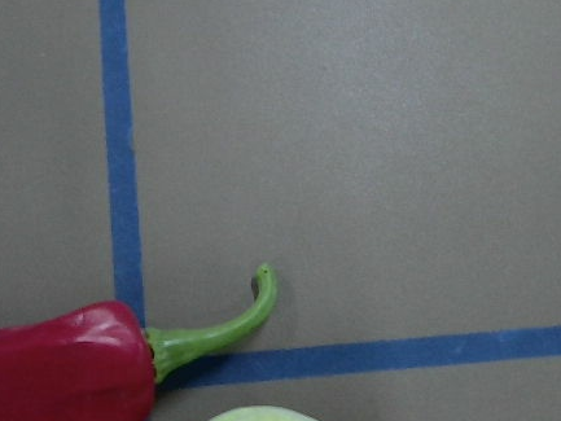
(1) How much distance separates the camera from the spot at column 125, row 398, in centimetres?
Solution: 17.1
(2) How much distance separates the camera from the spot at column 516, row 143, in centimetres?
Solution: 22.9
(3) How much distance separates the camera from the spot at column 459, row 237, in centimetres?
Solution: 21.6
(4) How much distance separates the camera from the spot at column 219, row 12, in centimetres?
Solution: 23.7
